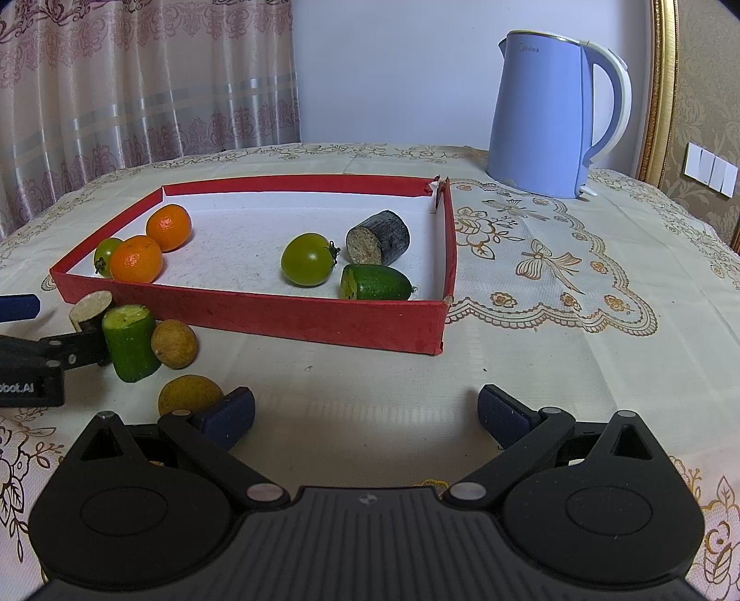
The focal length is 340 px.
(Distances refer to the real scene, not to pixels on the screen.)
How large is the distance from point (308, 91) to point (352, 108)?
8.51 inches

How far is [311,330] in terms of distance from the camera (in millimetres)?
179

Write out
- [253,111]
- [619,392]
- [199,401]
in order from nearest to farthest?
[199,401], [619,392], [253,111]

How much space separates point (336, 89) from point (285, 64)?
0.840 ft

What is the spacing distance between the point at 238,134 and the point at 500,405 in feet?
4.30

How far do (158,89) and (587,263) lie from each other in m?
1.15

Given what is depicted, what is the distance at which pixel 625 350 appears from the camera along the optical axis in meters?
0.17

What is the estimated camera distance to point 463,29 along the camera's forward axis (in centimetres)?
77.3

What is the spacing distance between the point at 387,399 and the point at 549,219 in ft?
0.96

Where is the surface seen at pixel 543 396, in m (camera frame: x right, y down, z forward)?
(0.088, 0.045, 0.154)

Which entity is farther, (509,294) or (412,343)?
(509,294)

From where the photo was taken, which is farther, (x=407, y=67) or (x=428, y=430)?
(x=407, y=67)

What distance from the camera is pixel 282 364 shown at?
0.17 meters

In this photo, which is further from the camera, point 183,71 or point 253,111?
point 253,111

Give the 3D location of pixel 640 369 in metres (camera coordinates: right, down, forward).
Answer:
(0.168, 0.038, 0.161)

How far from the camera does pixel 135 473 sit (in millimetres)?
52

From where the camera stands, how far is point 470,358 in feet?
0.58

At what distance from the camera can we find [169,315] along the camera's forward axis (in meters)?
0.19

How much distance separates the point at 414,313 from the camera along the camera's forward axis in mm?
162

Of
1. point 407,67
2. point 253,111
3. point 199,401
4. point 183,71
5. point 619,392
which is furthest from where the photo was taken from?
point 253,111

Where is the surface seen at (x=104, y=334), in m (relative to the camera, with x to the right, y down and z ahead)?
(-0.146, 0.015, 0.152)

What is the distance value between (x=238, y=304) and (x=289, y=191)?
191 mm

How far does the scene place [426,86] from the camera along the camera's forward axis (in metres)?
0.95
